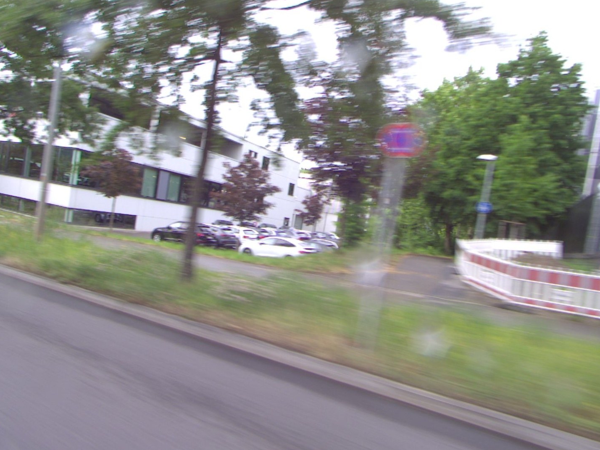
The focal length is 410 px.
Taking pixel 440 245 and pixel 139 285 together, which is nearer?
pixel 139 285

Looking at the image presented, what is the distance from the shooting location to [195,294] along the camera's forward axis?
6813 mm

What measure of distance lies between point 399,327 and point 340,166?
1120cm

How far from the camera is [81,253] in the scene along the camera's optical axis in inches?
379

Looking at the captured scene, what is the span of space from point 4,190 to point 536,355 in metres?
38.3

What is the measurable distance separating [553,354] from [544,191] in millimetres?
14145

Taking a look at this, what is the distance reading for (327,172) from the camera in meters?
15.7

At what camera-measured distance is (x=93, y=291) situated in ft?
23.8

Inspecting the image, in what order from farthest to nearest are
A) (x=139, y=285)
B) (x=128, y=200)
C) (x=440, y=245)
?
(x=440, y=245), (x=128, y=200), (x=139, y=285)

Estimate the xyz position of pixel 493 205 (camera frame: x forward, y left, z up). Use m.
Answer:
(18.38, -8.52, 0.80)

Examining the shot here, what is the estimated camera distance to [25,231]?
38.3ft

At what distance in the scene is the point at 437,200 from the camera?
23.9 metres

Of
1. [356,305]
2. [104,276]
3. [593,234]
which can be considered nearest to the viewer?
[356,305]

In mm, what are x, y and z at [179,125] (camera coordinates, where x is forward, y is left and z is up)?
(10142, 2937, 2332)

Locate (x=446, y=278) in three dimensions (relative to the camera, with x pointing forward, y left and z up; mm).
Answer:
(13013, -4580, -1632)

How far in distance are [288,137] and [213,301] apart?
2742 millimetres

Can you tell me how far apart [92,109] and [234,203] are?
13.4 meters

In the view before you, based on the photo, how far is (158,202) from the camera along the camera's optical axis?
35.4 m

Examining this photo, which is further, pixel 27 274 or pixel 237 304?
pixel 27 274

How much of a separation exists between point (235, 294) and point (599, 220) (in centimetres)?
1371

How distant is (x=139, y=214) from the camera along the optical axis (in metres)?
33.8

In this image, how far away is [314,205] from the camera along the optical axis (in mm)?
34919

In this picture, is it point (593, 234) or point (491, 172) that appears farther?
point (491, 172)
